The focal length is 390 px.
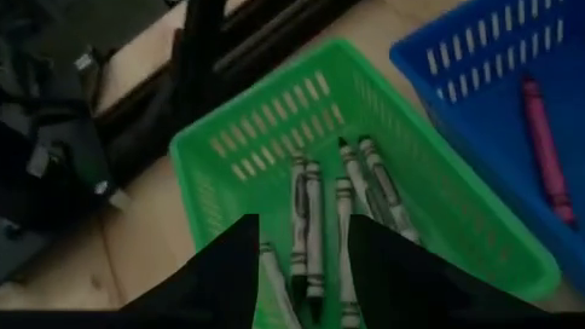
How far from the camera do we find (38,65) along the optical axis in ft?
1.350

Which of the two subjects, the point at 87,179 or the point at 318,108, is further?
the point at 87,179

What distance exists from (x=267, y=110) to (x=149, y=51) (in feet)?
0.756

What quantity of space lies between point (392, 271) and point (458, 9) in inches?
6.02

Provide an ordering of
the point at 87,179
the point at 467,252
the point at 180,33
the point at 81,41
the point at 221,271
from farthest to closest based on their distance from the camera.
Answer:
the point at 81,41 → the point at 87,179 → the point at 180,33 → the point at 467,252 → the point at 221,271

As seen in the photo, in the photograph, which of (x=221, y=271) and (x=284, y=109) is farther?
(x=284, y=109)

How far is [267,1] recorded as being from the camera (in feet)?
1.025

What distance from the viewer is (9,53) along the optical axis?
1.291ft

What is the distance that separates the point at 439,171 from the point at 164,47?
310 mm

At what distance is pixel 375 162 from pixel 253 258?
0.139 metres

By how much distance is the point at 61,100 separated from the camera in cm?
30.1

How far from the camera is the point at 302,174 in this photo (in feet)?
0.748

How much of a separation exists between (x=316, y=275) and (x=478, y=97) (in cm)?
12.9

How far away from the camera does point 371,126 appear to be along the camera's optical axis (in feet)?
0.704

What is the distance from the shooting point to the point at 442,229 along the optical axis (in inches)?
7.38

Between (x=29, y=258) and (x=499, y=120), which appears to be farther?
(x=29, y=258)

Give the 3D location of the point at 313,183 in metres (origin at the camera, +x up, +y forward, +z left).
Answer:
(-0.011, 0.224, -0.012)

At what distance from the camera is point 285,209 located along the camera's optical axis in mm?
228

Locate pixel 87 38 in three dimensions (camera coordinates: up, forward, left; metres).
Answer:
(0.703, 2.115, 1.140)

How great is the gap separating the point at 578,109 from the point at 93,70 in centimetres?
39.6

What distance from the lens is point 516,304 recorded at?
0.201 ft

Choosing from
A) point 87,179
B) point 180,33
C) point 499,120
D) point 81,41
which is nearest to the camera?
point 499,120

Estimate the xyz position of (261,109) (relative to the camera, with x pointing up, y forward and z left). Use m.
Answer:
(0.030, 0.216, 0.017)
